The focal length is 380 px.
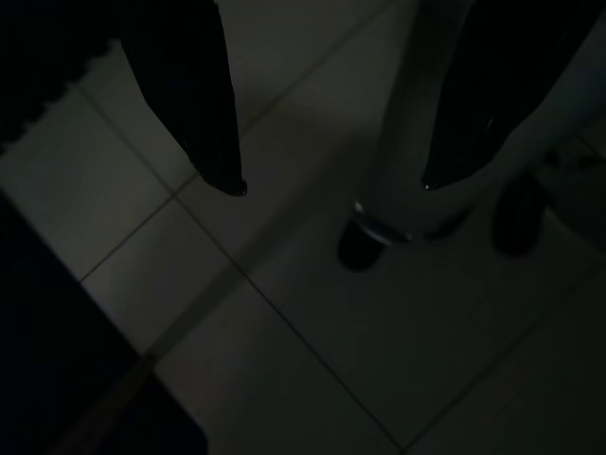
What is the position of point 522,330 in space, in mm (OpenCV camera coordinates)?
(347, 153, 590)

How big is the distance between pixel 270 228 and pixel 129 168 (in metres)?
0.298

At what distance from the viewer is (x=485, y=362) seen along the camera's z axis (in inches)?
23.30

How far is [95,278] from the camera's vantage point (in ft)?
2.204

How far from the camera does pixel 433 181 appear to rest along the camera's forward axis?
0.104 meters

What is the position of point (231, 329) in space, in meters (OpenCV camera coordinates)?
(-0.120, 0.160, 0.629)

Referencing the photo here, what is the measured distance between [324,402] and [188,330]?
0.836 ft

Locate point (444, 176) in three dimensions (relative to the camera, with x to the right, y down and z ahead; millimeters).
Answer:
(38, -15, 100)

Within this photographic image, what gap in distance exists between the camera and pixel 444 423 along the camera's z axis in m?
0.590

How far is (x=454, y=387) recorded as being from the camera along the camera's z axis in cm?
59.3

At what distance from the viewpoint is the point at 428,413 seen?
0.592 m

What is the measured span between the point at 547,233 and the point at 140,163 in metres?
0.713

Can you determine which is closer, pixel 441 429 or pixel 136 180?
pixel 441 429

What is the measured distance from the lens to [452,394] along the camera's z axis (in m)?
0.592

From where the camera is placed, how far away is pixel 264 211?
2.130ft

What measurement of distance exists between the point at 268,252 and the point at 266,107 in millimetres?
260

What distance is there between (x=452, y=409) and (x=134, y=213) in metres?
0.634

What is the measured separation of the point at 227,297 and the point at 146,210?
0.723 feet

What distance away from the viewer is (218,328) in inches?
24.88

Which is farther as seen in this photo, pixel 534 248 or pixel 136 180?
pixel 136 180
